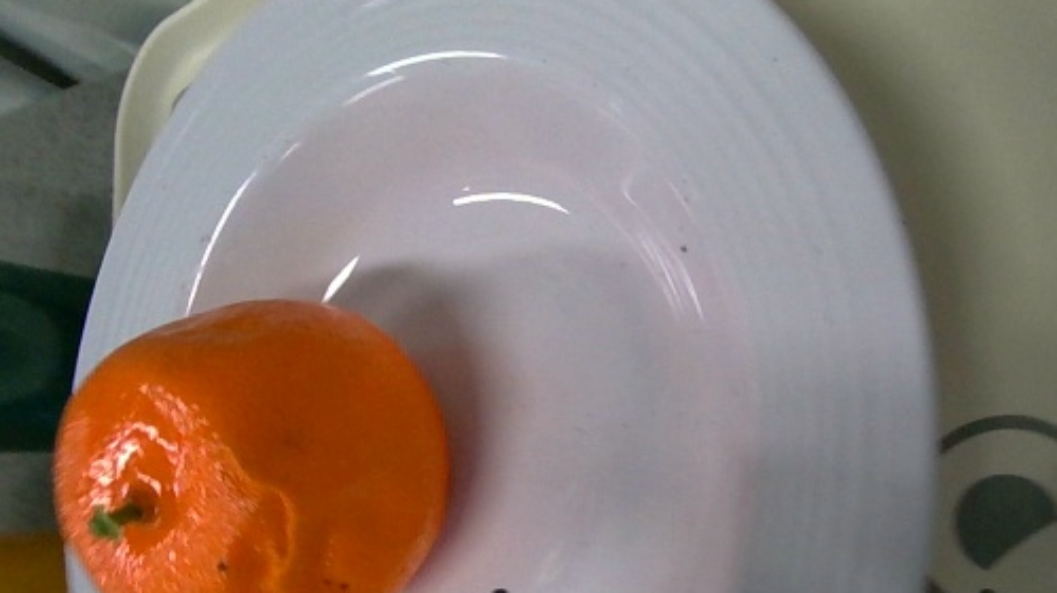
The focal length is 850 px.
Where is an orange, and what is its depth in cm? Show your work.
Position in the image: (253, 456)
Edge pixels: (99, 586), (414, 368)
Size in pixels = sqrt((414 - 99)^2 + (586 - 368)^2) = 383 px
Real size ≈ 7.3 cm
Depth = focal length * real size / size in pixels = 850 * 7.3 / 383 = 16.2 cm
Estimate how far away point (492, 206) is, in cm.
19.8
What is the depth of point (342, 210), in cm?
21.2
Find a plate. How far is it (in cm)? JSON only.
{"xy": [530, 136], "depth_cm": 18.3}
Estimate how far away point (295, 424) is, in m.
0.15
